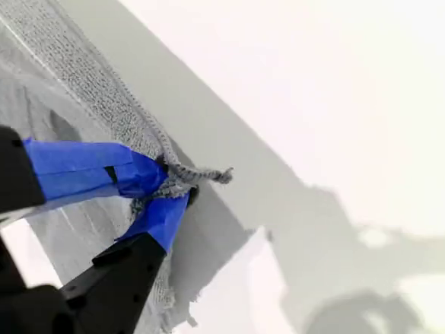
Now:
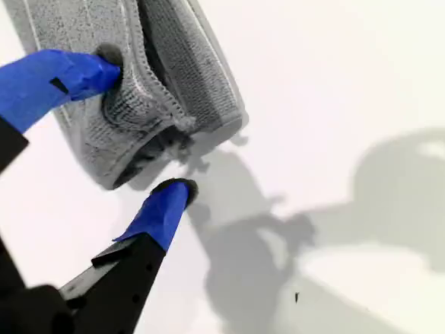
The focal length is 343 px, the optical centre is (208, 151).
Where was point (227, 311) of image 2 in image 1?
out of view
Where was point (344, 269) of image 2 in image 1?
out of view
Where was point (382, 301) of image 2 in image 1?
out of view
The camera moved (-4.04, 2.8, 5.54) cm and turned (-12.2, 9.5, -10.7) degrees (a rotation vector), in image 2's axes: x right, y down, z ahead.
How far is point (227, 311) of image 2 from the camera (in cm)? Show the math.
Match in image 1: out of view, so can't triangulate
Depth ≈ 19.4 cm
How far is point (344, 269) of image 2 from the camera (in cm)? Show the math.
Match in image 1: out of view, so can't triangulate
Depth ≈ 16.2 cm
